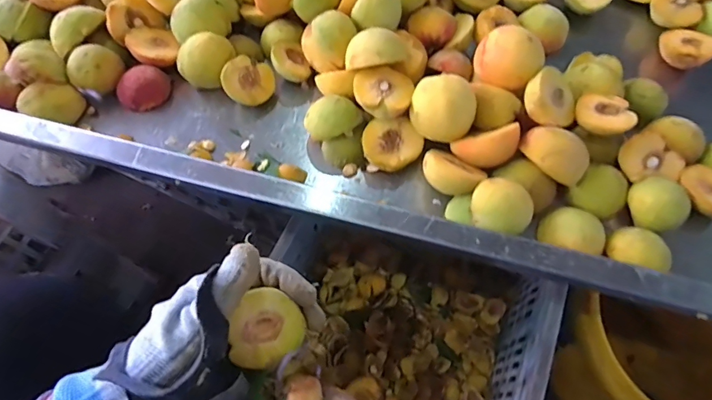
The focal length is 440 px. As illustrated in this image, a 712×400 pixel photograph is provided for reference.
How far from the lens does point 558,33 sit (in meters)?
0.551

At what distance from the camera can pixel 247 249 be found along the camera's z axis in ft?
0.923

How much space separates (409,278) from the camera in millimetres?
719

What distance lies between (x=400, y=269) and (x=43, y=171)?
754 mm

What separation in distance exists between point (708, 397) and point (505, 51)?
1.997 feet

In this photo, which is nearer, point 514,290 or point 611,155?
point 611,155

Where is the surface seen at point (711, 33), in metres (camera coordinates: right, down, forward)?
(0.458, -0.215, 0.561)

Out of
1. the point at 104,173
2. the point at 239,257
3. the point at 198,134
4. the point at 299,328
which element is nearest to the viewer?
the point at 239,257

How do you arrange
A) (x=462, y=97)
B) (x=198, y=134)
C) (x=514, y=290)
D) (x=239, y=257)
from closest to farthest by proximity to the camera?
(x=239, y=257) → (x=462, y=97) → (x=198, y=134) → (x=514, y=290)

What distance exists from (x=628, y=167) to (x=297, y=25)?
414mm

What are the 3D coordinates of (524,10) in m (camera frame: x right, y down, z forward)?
(0.220, -0.247, 0.569)

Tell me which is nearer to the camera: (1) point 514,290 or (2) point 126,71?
(2) point 126,71

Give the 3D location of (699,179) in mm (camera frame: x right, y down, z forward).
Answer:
(351, -21, 446)

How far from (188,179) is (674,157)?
49.4 centimetres

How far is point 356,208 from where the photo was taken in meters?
0.404

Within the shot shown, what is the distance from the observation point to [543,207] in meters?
0.447

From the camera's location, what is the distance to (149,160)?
1.436 feet

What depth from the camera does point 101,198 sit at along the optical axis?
92.7 centimetres

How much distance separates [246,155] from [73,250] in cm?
28.3

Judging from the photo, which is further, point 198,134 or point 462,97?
point 198,134

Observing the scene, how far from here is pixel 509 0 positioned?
1.883ft

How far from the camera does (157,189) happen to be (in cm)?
91.6

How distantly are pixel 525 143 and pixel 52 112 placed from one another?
518mm
